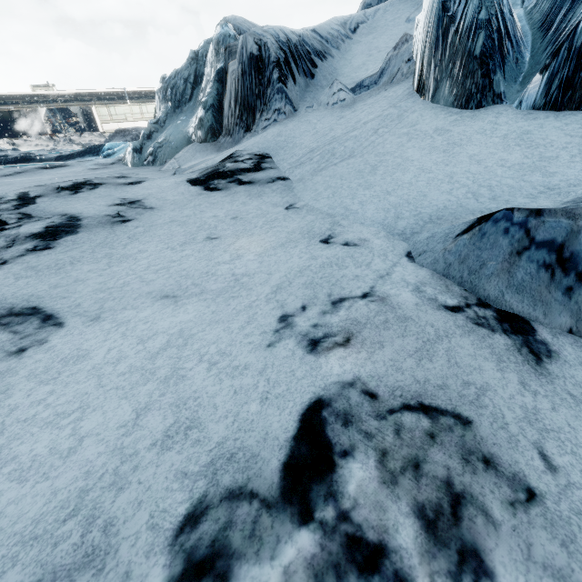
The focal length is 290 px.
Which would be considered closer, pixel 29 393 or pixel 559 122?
pixel 29 393

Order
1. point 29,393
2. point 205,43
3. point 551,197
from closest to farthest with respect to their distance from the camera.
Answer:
point 29,393
point 551,197
point 205,43

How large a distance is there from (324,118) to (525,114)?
13.8 feet

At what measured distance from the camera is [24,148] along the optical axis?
29.6 metres

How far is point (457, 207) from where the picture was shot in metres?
2.70

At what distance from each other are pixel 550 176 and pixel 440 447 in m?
2.88

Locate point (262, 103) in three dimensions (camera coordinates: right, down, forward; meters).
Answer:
(-0.79, -5.16, 8.00)

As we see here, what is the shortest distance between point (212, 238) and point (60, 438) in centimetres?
229

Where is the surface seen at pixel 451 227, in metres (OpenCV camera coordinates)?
(1.18, -0.47, 2.14)

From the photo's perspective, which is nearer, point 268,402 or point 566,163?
point 268,402

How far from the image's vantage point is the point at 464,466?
977 millimetres

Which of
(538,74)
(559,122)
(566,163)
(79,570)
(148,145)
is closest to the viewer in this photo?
(79,570)

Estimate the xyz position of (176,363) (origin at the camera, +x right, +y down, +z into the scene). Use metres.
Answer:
(-0.60, 0.38, 1.54)

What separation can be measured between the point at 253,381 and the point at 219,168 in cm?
506

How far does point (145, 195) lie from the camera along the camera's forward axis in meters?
4.62

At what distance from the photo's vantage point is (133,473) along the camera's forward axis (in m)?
1.06

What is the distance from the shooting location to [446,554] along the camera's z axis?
0.79m

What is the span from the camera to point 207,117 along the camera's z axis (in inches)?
376

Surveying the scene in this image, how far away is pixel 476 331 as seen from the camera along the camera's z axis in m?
1.56

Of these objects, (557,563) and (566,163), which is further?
(566,163)

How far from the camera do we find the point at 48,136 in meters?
31.5

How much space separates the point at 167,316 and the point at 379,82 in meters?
7.69

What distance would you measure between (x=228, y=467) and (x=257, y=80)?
934 centimetres
